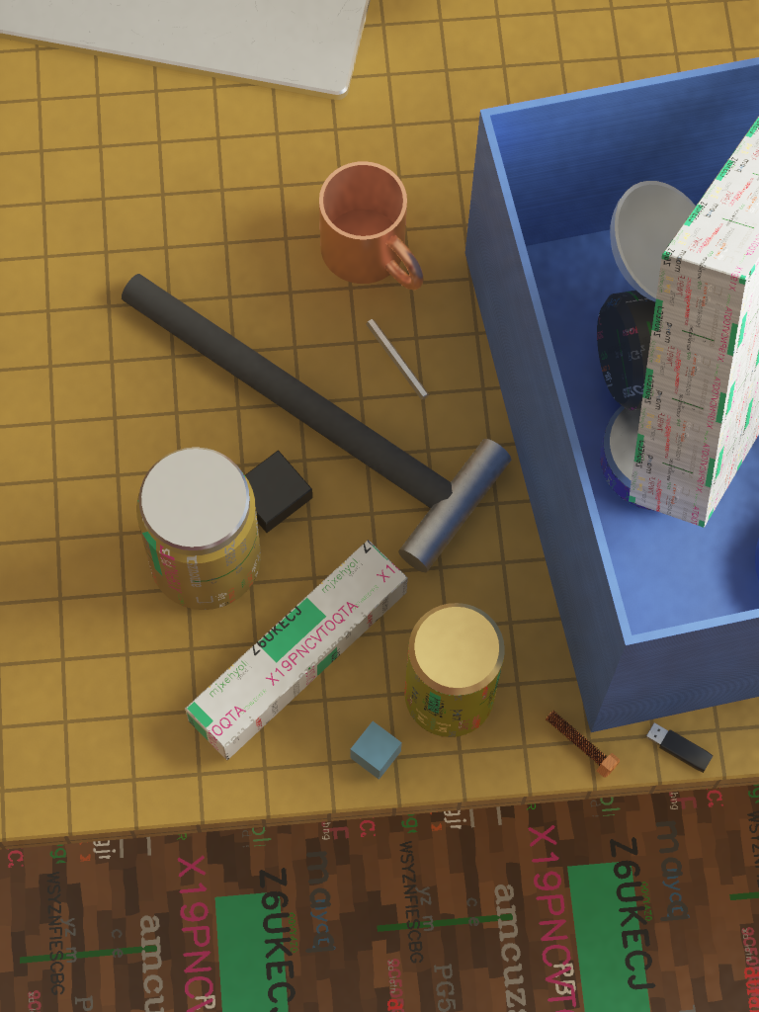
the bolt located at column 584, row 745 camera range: 161 centimeters
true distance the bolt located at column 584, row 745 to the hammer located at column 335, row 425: 31 centimeters
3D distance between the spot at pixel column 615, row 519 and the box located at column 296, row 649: 27 centimeters
